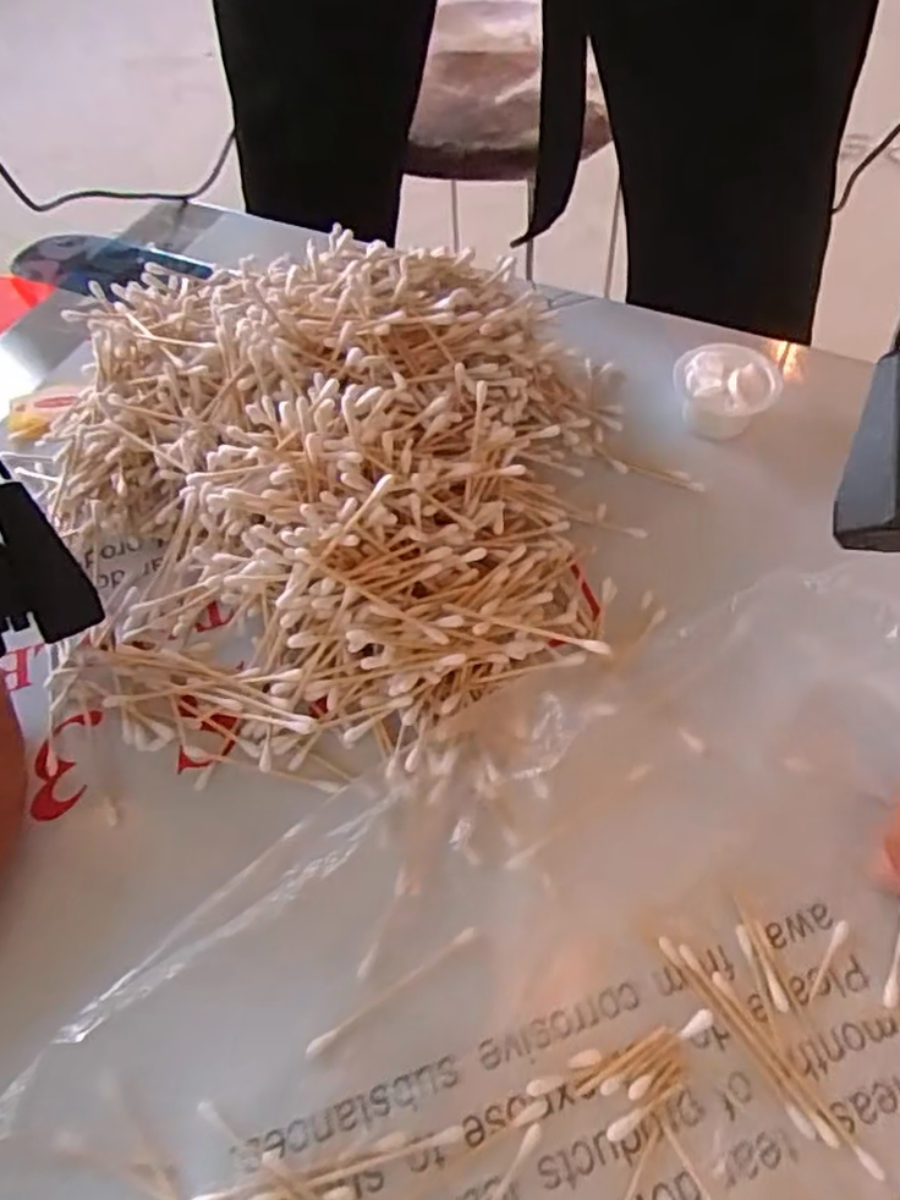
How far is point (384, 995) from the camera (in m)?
0.279
